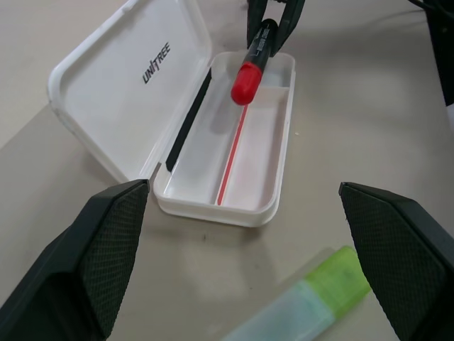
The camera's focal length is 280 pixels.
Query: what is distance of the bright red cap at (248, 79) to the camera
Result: approximately 20.0 cm
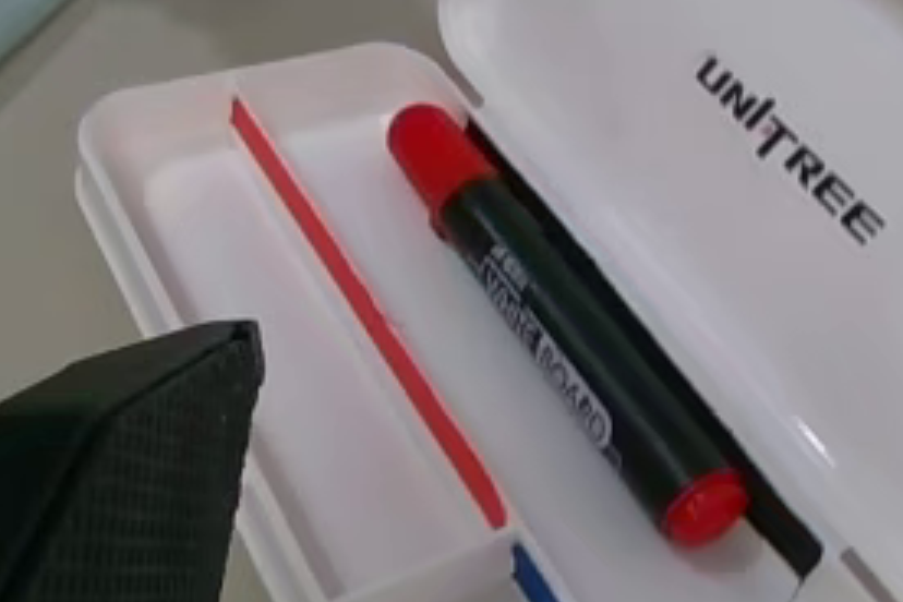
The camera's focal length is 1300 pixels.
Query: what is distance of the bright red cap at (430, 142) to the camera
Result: approximately 30.1 cm
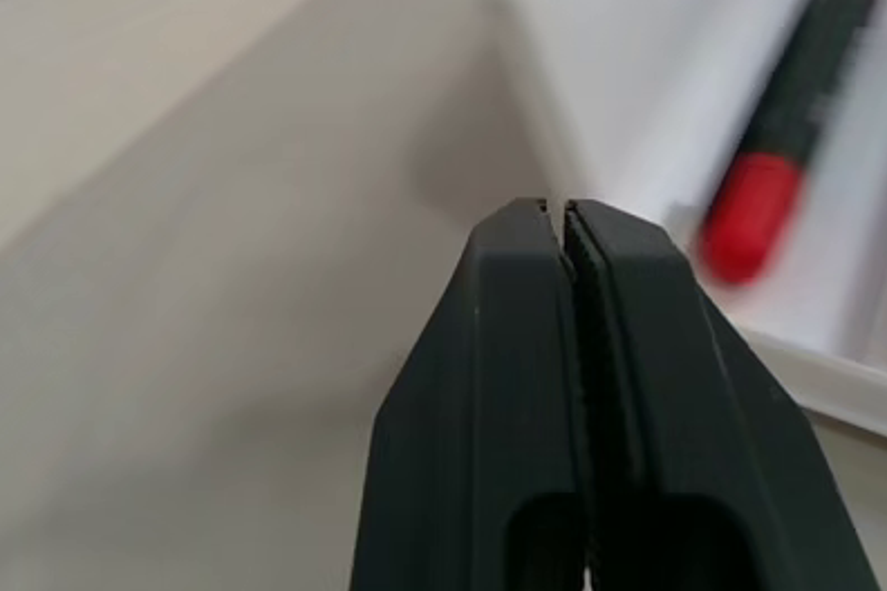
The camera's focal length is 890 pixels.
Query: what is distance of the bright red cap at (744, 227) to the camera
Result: approximately 20.2 cm
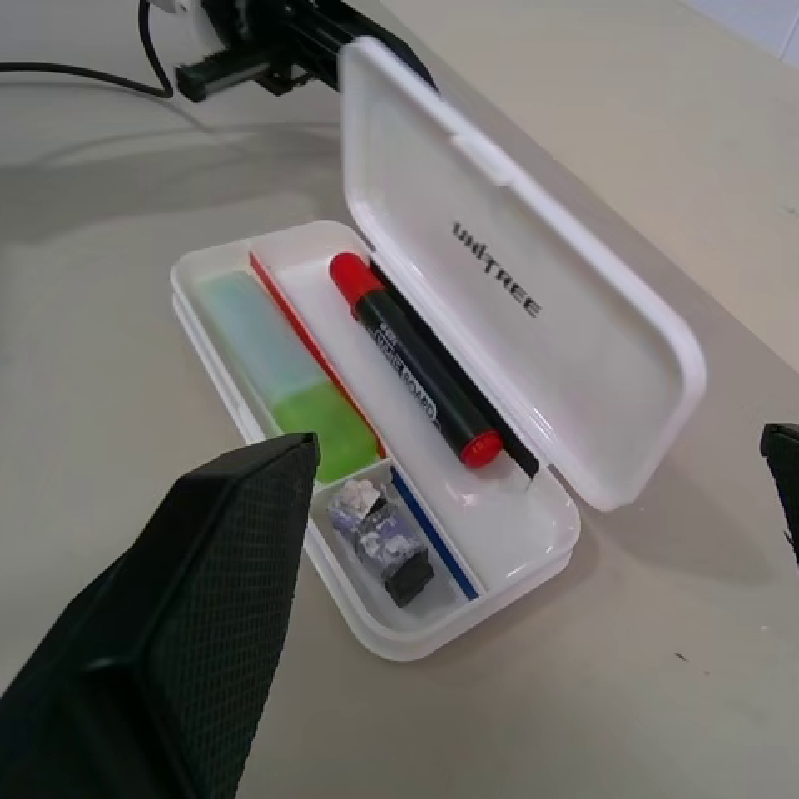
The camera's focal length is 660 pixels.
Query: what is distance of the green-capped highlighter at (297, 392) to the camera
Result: approximately 26.2 cm
